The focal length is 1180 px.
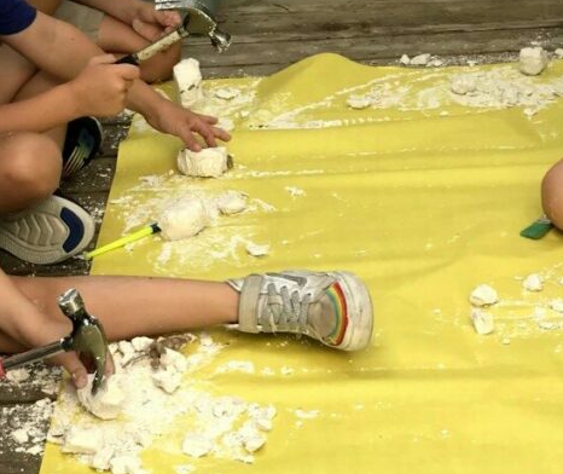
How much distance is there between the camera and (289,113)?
8.77 feet

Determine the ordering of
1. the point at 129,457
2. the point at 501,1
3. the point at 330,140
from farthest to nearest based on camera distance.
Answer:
the point at 501,1 → the point at 330,140 → the point at 129,457

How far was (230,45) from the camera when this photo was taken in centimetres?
309

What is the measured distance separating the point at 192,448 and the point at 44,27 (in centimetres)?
101

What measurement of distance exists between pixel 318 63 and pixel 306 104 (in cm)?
19

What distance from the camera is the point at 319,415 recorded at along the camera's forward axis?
1.76 metres

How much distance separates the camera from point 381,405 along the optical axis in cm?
178

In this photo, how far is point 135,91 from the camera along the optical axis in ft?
7.77

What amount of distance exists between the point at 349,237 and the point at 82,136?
0.63 meters

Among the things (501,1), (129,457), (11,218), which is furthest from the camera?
(501,1)

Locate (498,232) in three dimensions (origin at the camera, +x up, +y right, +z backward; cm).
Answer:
(1, 39, -220)

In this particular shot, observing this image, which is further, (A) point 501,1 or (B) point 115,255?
(A) point 501,1

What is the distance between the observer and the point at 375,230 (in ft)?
7.29

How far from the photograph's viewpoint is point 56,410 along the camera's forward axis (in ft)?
5.76

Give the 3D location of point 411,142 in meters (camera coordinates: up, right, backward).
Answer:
(0.19, 0.27, -2.52)

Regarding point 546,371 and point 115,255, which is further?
point 115,255

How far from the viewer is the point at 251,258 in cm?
215

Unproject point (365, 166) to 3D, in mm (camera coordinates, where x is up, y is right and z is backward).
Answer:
(140, 166, -2421)

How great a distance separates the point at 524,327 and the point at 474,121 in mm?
754

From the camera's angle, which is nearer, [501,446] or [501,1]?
[501,446]

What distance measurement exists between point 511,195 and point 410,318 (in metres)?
0.46

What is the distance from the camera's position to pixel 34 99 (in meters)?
2.12

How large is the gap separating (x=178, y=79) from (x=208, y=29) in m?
0.13
